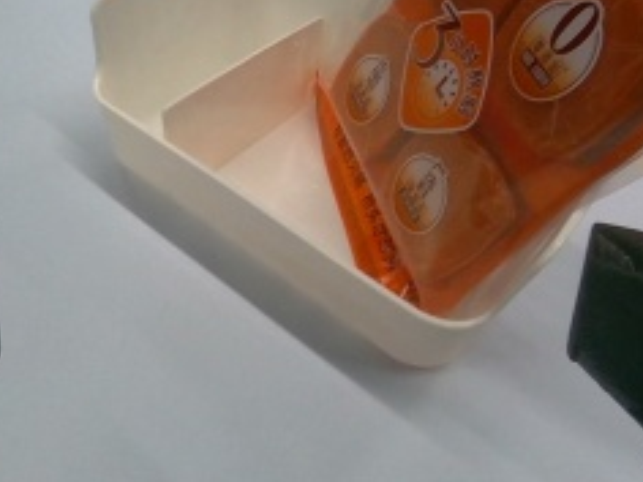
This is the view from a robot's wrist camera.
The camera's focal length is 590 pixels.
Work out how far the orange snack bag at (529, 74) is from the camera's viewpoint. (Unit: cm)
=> 22.4cm
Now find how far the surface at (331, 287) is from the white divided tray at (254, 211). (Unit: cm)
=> 4.6cm
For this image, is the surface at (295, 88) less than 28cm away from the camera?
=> no
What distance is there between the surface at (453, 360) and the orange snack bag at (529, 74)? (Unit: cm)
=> 11.8cm
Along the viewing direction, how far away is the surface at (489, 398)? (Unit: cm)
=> 26.8cm
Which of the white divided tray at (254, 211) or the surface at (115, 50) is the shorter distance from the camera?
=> the white divided tray at (254, 211)
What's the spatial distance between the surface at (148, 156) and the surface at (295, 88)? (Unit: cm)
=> 10.8cm
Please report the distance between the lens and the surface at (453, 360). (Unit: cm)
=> 26.1cm
